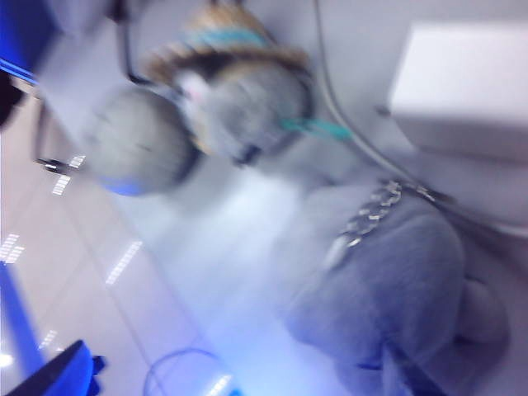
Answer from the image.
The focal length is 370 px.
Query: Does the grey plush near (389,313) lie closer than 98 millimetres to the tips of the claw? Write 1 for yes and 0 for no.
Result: 1
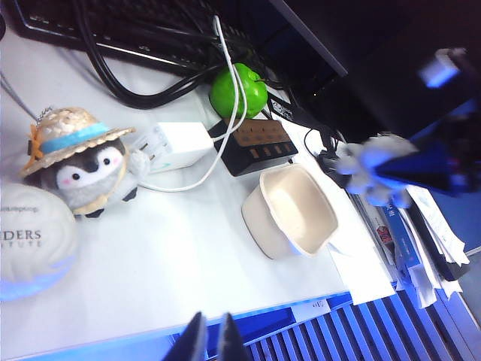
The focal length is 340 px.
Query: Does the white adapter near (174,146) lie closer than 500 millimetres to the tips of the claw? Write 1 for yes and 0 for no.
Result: 1
